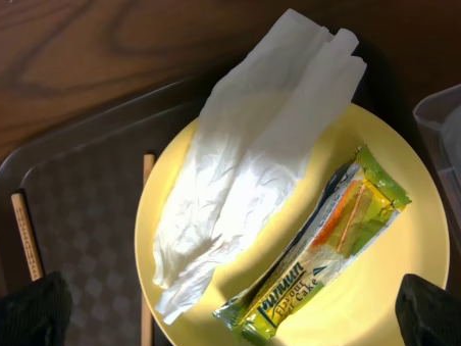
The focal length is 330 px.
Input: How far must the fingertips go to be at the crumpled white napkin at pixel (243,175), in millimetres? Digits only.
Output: 111
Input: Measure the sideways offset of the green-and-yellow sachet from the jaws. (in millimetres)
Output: 57 right
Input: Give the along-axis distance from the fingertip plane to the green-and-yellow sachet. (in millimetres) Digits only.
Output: 93
